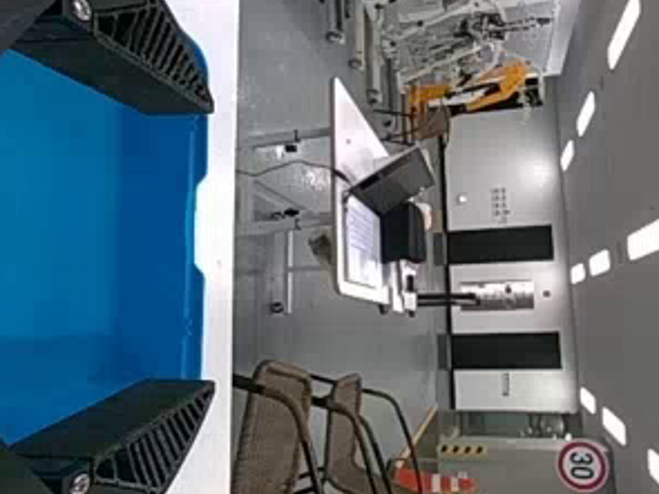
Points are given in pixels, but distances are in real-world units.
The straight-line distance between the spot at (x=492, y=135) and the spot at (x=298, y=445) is 7.35 metres.
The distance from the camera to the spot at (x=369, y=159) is 1.63 metres.
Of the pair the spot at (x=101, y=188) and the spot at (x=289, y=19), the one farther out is the spot at (x=289, y=19).
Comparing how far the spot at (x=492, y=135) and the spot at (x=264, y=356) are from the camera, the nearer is the spot at (x=264, y=356).
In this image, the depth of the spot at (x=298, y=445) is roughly 1.65 metres.
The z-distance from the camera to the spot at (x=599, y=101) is 6.12 metres.
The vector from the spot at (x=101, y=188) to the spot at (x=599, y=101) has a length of 7.13 metres.
